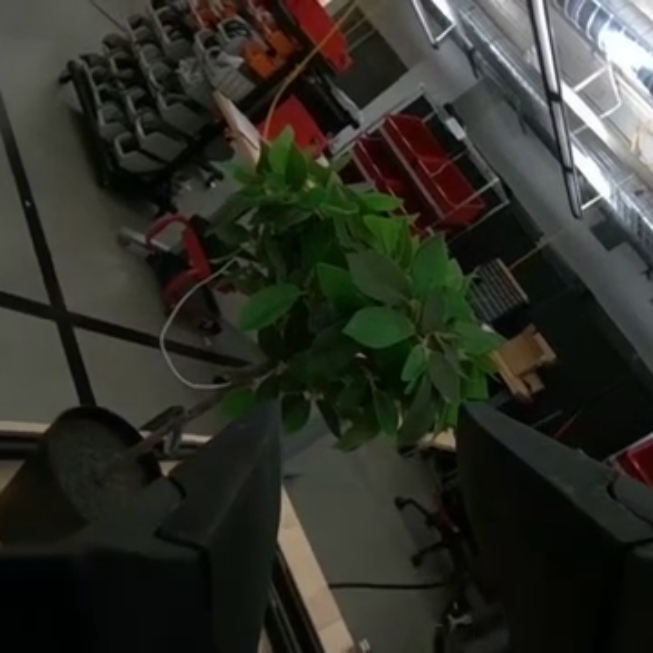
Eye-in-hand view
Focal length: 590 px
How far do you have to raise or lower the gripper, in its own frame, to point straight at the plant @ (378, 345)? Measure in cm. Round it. 7 centimetres down
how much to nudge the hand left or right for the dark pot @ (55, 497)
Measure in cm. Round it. 21 centimetres left
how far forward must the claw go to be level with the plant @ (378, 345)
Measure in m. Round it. Roughly 0.22 metres
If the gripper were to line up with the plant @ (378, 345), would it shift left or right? Right
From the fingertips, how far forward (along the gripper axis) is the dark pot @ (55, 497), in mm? Roughly 279 millimetres
